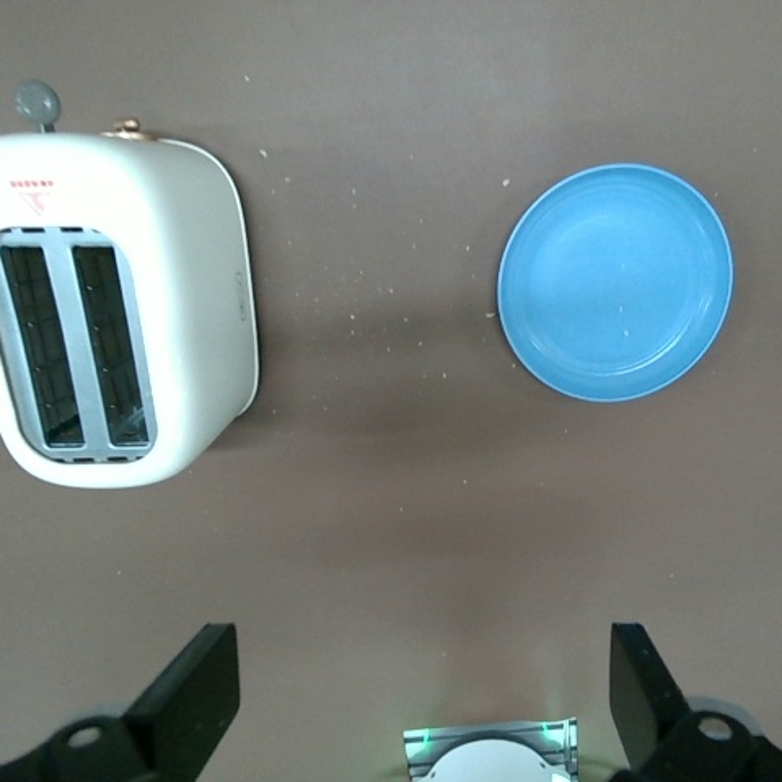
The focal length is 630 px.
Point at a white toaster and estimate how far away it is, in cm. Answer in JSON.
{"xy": [100, 245], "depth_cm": 36.9}
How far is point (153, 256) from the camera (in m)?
0.371
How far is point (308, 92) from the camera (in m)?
0.487
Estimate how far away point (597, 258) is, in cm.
53.4
